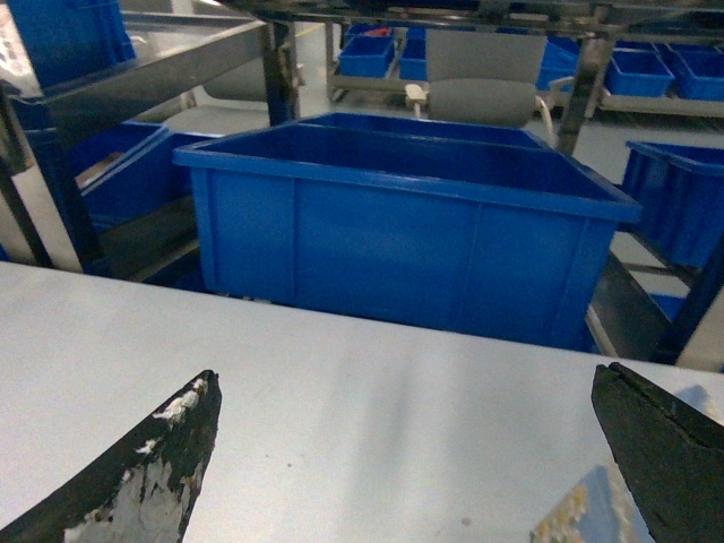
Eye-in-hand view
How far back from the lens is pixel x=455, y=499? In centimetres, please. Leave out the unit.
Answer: 29.9
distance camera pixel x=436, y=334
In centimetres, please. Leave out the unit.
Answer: 42.7
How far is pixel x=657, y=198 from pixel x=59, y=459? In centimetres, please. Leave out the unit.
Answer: 93.1
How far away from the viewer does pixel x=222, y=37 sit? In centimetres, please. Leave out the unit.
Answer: 80.8
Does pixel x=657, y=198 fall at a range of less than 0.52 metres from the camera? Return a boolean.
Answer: false
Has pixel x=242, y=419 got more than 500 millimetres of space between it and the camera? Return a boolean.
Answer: false
